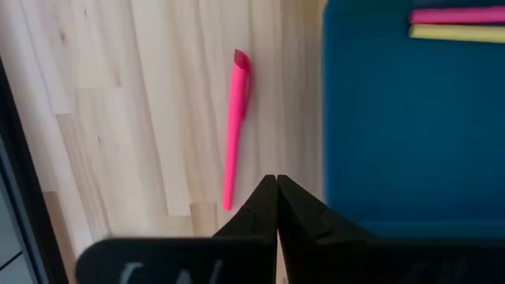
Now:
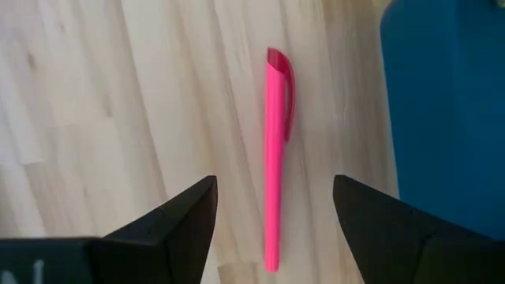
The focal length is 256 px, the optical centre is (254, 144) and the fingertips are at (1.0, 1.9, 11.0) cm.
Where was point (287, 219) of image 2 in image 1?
[240, 172]
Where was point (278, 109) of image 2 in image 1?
[239, 94]
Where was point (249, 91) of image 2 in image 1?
[220, 77]
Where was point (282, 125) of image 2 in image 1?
[241, 106]
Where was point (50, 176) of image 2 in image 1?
[75, 125]
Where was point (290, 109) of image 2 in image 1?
[249, 94]
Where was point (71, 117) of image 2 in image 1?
[91, 83]
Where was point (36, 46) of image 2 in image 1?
[67, 26]
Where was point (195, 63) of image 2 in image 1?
[182, 54]
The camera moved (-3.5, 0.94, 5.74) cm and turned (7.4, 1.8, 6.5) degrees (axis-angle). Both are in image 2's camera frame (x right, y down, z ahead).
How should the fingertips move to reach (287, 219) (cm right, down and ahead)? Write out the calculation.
In image 1: (240, 172)
Lens distortion: small
Corrected for the turn = (240, 172) rotated by (-7.4, -1.8, -6.5) degrees = (237, 208)
Parallax in x = 237 - 287 = -50 px
Pixels from centre = 237 - 254 = -17 px
Depth = (focal length * move right - pixels from centre * move ahead) / parallax = (256 * (-3.5) - (-17) * 5.74) / (-50) = (-896 - (-97.58)) / (-50) = -798.42 / (-50) = 16.0 cm
Right of the camera = (x - centre x) * depth / focal length = (287 - 254) * 16.0 / 256 = 2.1 cm
Down from the camera = (y - centre y) * depth / focal length = (219 - 144) * 16.0 / 256 = 4.7 cm
Offset = (right, down, depth) - fingertips = (2.1, 4.7, 16.0) - (1.0, 1.9, 11.0) = (1.1, 2.8, 5.0) cm
Between the fingers? no
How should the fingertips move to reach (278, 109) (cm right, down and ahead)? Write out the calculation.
In image 1: (239, 94)
Lens distortion: small
Corrected for the turn = (239, 94) rotated by (-7.4, -1.8, -6.5) degrees = (228, 130)
Parallax in x = 228 - 278 = -50 px
Pixels from centre = 228 - 254 = -26 px
Depth = (focal length * move right - pixels from centre * move ahead) / parallax = (256 * (-3.5) - (-26) * 5.74) / (-50) = (-896 - (-149.24)) / (-50) = -746.76 / (-50) = 14.9 cm
Right of the camera = (x - centre x) * depth / focal length = (278 - 254) * 14.9 / 256 = 1.4 cm
Down from the camera = (y - centre y) * depth / focal length = (109 - 144) * 14.9 / 256 = -2.0 cm
Offset = (right, down, depth) - fingertips = (1.4, -2.0, 14.9) - (1.0, 1.9, 11.0) = (0.4, -3.9, 3.9) cm
Between the fingers? no
